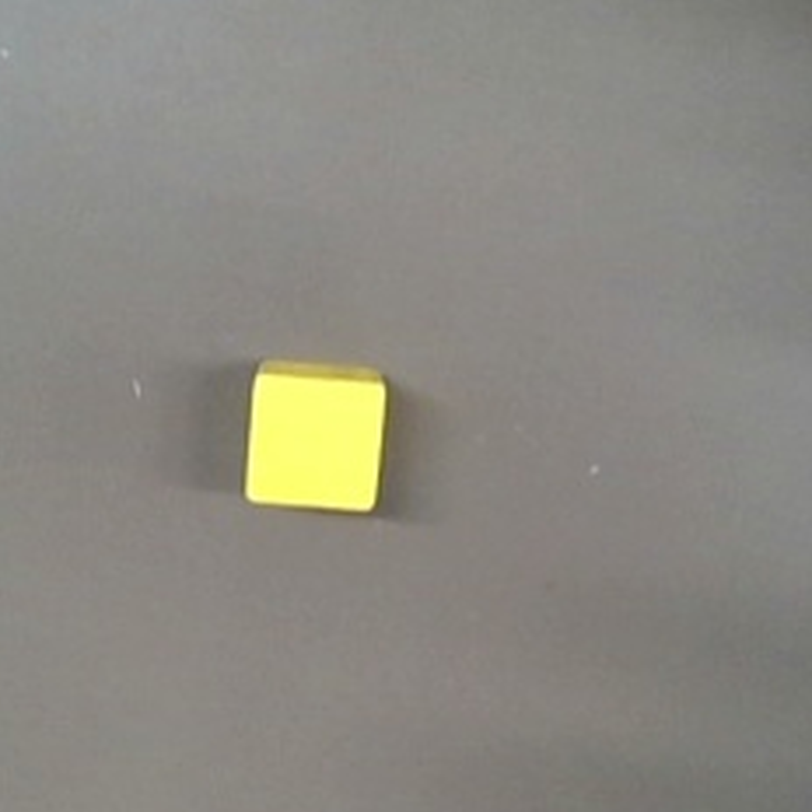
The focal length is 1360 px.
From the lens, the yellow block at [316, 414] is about 20 inches away.
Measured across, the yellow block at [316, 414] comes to 2 inches.
